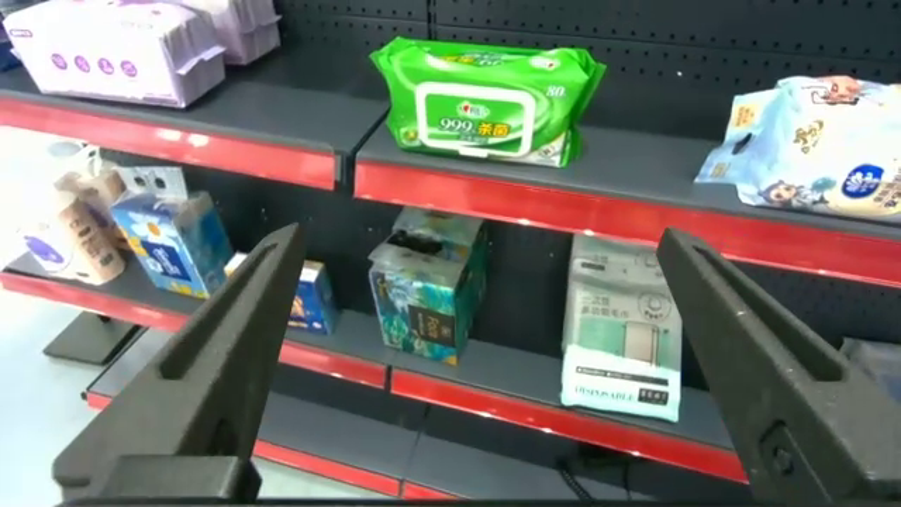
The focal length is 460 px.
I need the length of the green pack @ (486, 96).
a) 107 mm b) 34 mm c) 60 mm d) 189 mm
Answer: d)
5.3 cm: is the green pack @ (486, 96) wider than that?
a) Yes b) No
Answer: a)
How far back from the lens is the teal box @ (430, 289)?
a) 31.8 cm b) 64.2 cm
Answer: b)
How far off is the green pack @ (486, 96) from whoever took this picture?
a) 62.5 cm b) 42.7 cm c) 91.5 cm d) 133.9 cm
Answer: b)
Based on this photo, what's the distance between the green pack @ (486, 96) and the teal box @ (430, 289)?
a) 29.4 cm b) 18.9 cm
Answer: a)
